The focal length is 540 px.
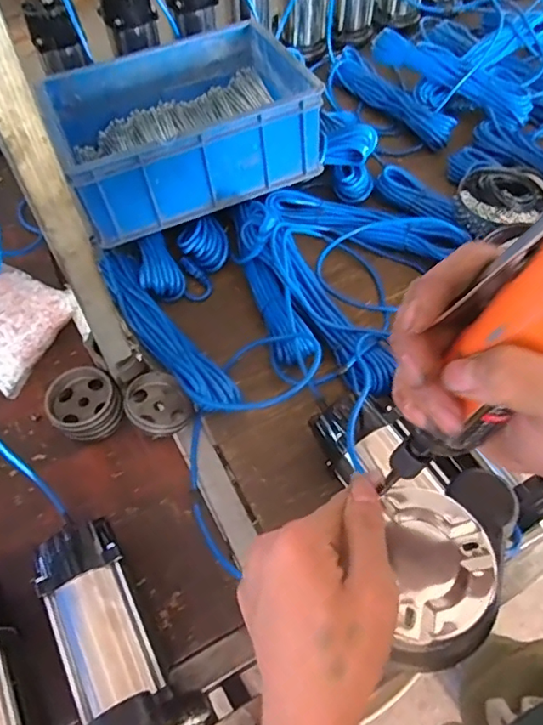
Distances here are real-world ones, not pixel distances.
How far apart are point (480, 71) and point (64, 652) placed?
1173 millimetres

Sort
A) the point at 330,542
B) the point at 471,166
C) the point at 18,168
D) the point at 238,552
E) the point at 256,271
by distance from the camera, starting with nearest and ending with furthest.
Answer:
the point at 330,542, the point at 18,168, the point at 238,552, the point at 256,271, the point at 471,166

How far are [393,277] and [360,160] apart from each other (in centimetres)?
22.4

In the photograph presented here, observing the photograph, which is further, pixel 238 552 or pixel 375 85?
pixel 375 85

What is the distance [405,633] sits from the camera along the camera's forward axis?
1.123 feet

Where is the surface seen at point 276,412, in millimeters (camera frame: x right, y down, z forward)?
(7, 69, 738)

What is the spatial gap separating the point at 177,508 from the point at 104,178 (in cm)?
47.0

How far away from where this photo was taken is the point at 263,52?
37.27 inches

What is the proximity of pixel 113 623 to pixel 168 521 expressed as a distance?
0.491 ft

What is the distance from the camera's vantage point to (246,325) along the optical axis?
0.88 m

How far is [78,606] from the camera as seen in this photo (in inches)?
21.45

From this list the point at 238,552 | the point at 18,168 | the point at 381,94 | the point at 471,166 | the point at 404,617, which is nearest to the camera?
the point at 404,617

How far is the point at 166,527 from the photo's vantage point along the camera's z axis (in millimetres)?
667

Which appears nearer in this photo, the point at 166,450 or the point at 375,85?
the point at 166,450

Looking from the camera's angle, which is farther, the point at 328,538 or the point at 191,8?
the point at 191,8

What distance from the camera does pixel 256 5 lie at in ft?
3.53

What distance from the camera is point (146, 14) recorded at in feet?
3.29

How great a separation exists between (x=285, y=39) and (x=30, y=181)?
0.98 m

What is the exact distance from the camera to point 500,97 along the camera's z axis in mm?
1033

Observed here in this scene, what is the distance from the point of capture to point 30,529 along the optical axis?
66.2 cm

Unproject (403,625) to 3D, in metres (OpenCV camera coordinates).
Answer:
(0.085, 0.169, 0.344)

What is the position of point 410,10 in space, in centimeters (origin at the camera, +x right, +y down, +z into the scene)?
(33.8, -85.8, 130.6)

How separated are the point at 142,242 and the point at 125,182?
10.3 cm
